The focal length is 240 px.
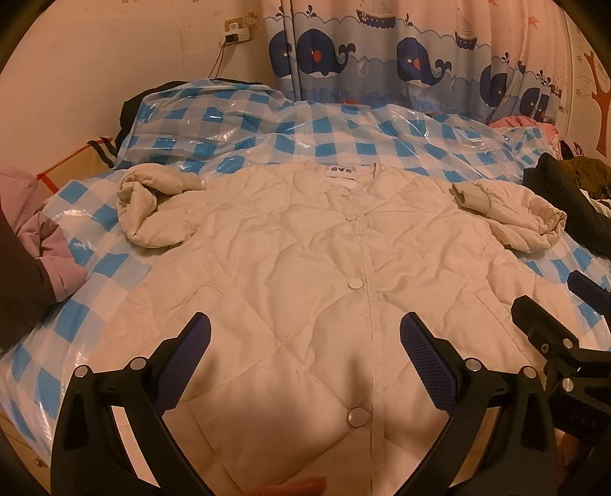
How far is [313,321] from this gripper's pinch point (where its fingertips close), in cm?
7.9

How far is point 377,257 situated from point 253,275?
14.6cm

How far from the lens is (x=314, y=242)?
0.291 metres

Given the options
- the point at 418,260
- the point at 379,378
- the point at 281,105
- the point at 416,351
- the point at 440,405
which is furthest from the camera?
the point at 281,105

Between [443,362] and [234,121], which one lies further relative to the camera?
[234,121]

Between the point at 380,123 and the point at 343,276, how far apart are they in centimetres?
58.9

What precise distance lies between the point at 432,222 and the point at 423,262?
3.46 inches

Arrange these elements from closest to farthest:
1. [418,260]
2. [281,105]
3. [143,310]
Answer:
[143,310], [418,260], [281,105]

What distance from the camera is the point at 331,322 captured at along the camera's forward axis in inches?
7.87

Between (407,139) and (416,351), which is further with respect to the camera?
(407,139)

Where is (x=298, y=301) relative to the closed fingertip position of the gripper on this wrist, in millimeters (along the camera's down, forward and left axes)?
(15, 90, 5)

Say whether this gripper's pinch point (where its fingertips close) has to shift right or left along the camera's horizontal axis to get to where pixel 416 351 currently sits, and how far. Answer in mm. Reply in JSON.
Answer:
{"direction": "right", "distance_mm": 52}

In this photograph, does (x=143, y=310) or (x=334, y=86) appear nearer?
(x=143, y=310)

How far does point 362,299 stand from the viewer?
222 millimetres

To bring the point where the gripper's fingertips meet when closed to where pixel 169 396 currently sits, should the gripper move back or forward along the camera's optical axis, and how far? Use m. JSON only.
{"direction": "back", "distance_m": 0.069}

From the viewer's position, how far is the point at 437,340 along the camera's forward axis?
0.082 m

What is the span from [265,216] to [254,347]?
20.9cm

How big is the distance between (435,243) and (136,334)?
37.8 centimetres

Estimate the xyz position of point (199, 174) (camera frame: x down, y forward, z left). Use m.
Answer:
(-0.180, 0.502, 0.250)

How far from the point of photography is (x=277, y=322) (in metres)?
0.203

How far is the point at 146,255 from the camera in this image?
30.6cm

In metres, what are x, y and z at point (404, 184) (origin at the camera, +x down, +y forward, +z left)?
(-0.129, 0.429, -0.200)

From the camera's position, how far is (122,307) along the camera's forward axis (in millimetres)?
216

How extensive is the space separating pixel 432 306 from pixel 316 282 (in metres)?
0.123

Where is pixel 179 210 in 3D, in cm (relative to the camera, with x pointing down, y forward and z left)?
(-6.9, 36.6, 21.7)

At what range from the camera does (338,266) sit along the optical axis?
10.21 inches

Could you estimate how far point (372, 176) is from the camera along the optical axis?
18.60 inches
